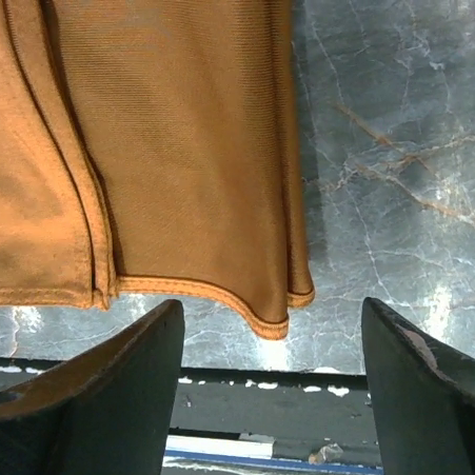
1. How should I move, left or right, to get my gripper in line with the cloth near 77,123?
left
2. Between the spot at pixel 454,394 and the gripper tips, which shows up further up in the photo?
the gripper tips
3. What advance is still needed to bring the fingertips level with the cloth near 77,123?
about 5.0 centimeters
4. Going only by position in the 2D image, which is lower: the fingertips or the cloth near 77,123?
the fingertips
